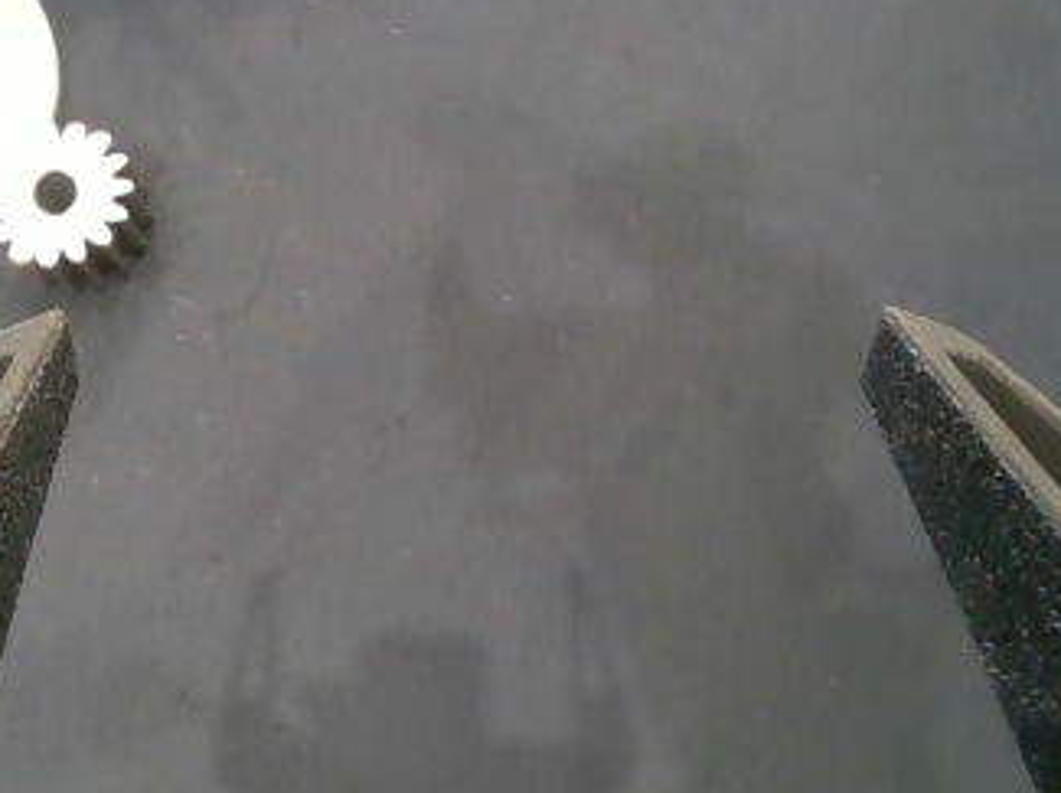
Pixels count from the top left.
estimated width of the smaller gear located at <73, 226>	1.7 in
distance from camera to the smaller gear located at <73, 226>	14.0 in
